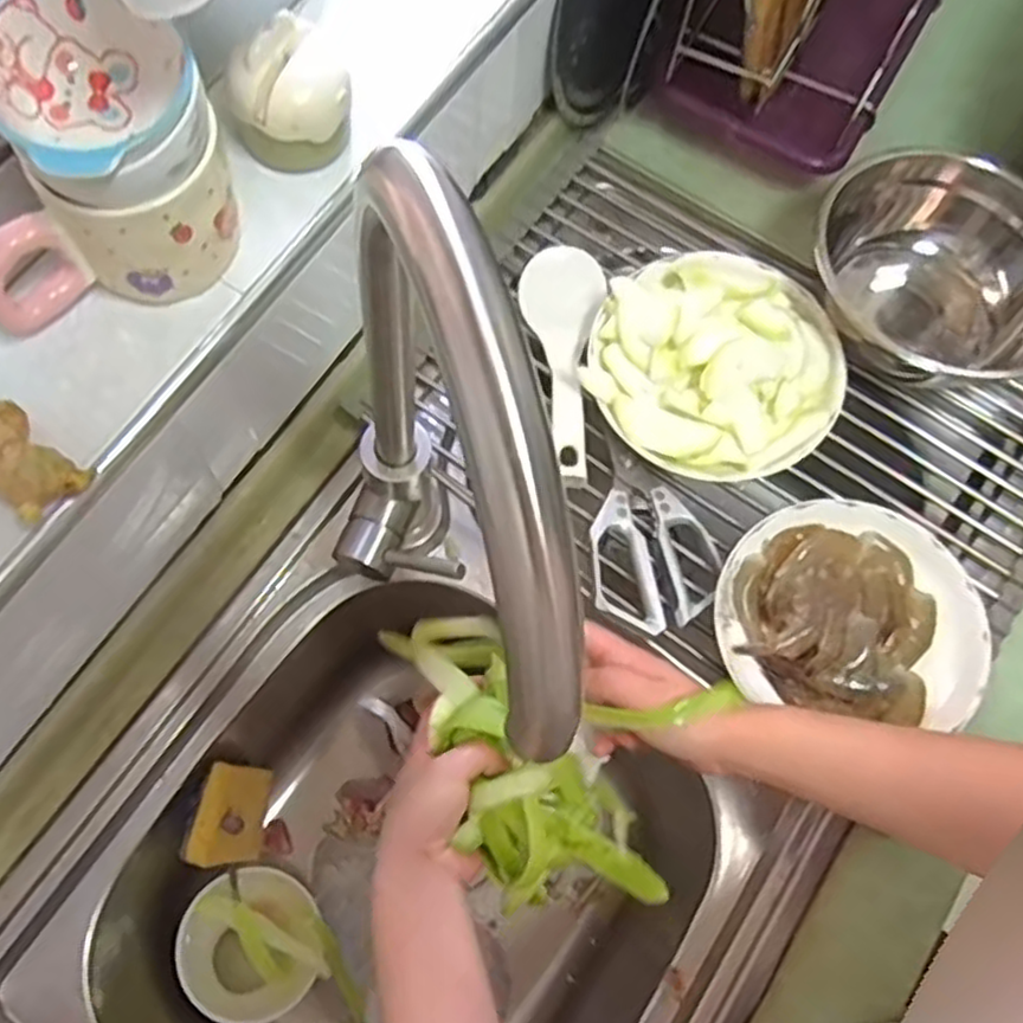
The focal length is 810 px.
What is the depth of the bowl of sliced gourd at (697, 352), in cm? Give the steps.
Opposite edges: (579, 368), (846, 368)
Actual size ≈ 19.5 cm
Size in the image = 846 − 579 = 267 px
Distance = focal length × actual size / size in the image = 810 × 19.5 / 267 = 59.2 cm
